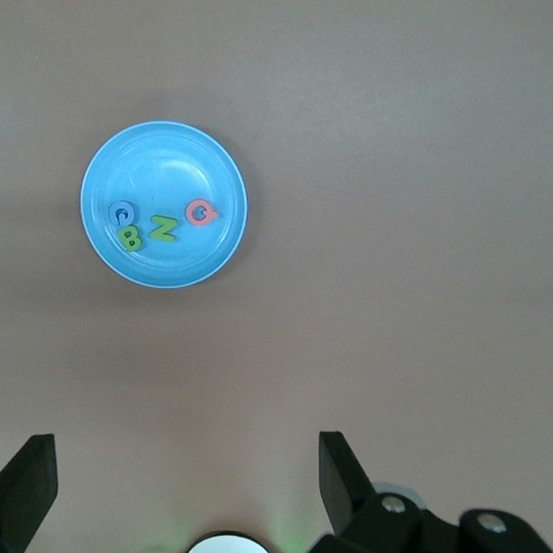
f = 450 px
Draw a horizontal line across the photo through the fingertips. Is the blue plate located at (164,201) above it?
Yes.
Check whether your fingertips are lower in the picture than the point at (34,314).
Yes.
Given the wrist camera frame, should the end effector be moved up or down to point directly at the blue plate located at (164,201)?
It's up.
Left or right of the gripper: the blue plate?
Easy: left.
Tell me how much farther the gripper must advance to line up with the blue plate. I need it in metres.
0.398 m from the fingertips.
